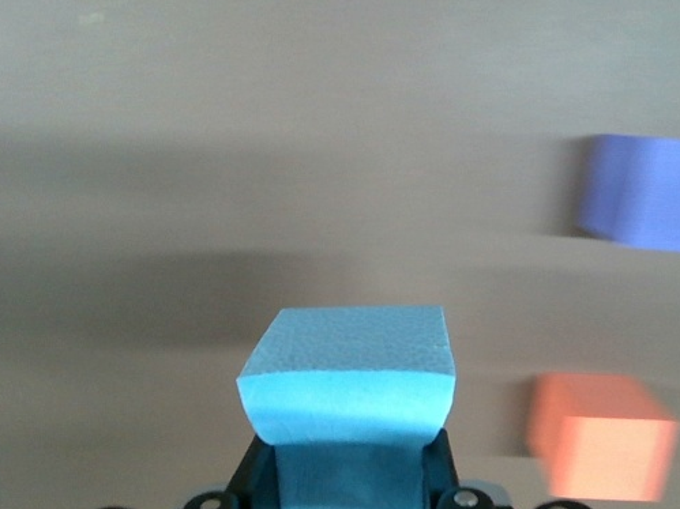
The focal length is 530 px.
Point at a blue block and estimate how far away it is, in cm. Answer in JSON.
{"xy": [660, 193], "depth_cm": 27.8}
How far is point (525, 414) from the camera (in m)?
0.38
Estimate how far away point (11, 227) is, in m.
0.33
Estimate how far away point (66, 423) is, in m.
0.37
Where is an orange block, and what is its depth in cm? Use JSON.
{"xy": [603, 437], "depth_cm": 32.3}
